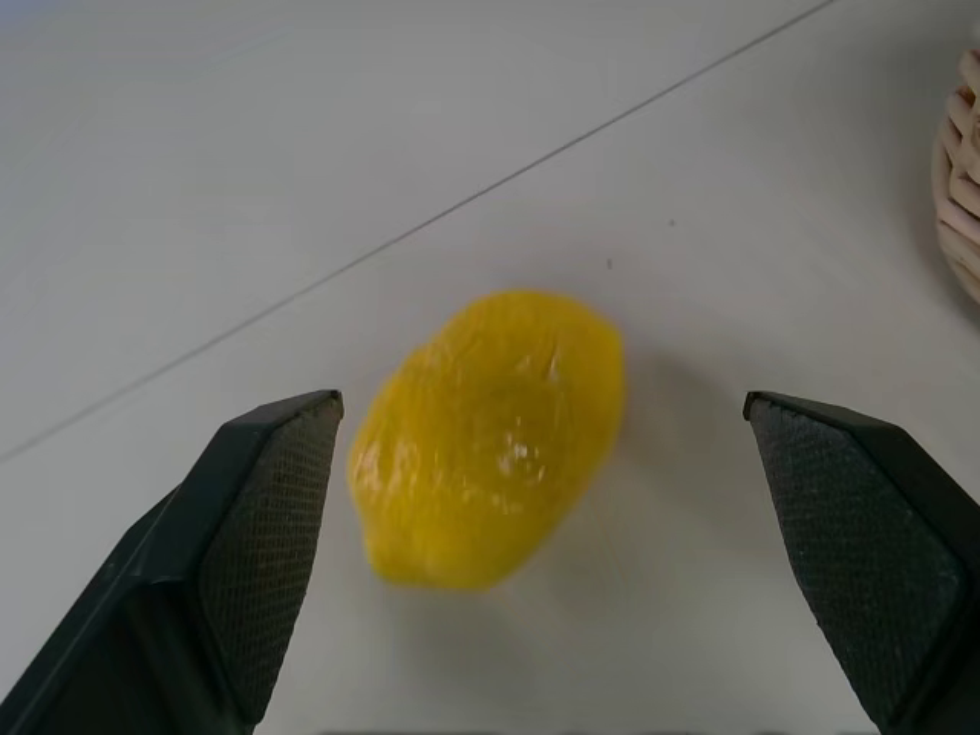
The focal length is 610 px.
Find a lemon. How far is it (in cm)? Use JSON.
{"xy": [492, 435], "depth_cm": 12.0}
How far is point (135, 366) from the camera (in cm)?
21.5
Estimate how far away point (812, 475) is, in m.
0.08
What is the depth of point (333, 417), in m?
0.10
